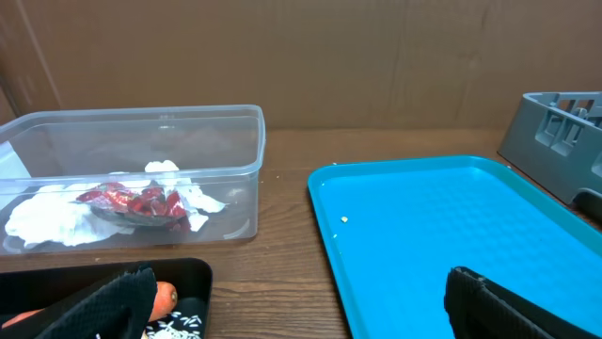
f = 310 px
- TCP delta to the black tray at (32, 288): left by 22.5 centimeters, down by 12.7 centimeters, forward by 11.2 centimeters
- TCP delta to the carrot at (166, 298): left by 11.1 centimeters, down by 12.9 centimeters, forward by 10.5 centimeters
